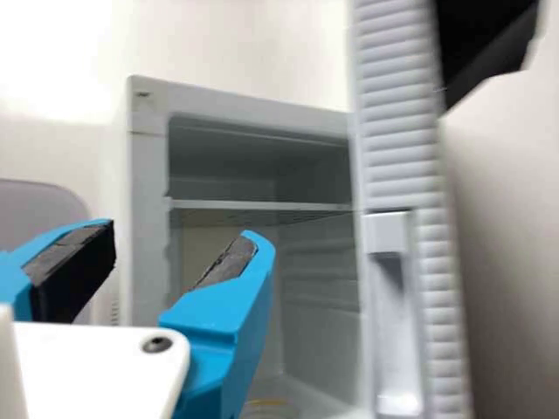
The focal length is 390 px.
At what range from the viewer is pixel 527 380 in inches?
15.07

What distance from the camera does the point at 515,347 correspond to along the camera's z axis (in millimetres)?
384

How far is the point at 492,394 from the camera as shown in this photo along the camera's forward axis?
0.372 meters

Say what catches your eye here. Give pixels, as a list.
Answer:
- chamber (323, 262)
- shelf (263, 205)

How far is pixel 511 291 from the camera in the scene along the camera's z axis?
0.390 metres

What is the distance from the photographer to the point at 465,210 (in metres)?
0.389
